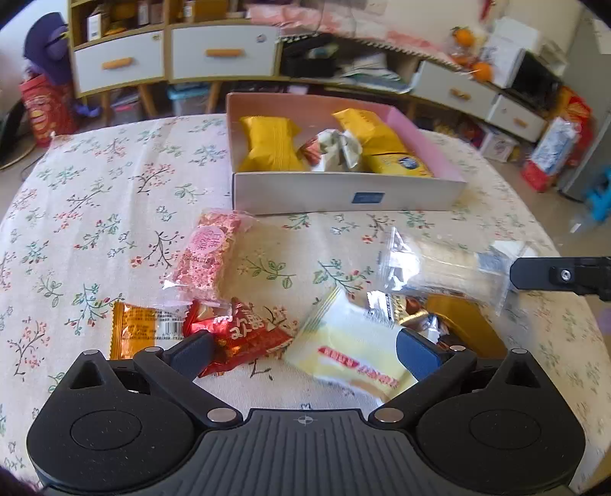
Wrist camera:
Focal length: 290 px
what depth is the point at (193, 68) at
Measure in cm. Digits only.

77.4

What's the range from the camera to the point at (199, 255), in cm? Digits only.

19.3

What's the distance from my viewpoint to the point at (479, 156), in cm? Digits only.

46.7

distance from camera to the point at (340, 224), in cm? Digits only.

26.4

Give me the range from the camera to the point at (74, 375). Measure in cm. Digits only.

6.1

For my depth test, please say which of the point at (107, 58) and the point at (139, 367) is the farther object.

point at (107, 58)

